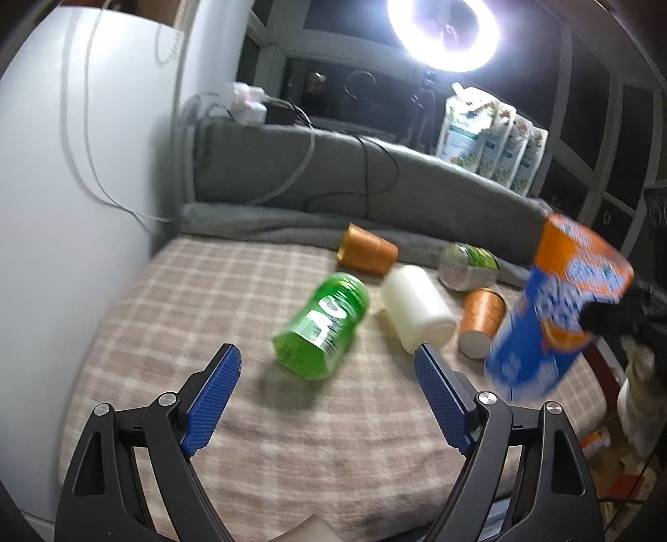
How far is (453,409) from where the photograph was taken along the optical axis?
2.84 inches

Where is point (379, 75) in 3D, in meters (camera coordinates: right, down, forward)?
(0.234, -0.918, 0.889)

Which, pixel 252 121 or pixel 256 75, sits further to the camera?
pixel 256 75

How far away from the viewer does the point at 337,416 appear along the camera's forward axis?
21.4cm

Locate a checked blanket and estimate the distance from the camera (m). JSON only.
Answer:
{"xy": [175, 300], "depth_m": 0.286}

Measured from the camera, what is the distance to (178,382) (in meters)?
0.202

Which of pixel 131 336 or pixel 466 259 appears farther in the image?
pixel 466 259

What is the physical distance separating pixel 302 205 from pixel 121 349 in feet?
1.230

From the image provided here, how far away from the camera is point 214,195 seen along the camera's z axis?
0.439 m

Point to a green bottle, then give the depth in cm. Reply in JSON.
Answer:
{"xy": [323, 325], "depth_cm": 22.6}

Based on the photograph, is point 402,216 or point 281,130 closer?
point 281,130

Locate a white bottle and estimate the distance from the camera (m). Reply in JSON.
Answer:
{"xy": [417, 308], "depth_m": 0.275}

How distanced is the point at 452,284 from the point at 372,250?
0.161m

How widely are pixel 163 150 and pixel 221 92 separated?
6.05 inches

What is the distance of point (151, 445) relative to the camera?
0.047 m

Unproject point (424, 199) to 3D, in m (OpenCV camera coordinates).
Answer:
(0.182, -0.146, 0.448)

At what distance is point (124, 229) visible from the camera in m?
0.303

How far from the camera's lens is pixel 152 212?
37.9cm

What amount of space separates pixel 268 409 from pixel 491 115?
69.7cm

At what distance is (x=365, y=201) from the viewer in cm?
45.3
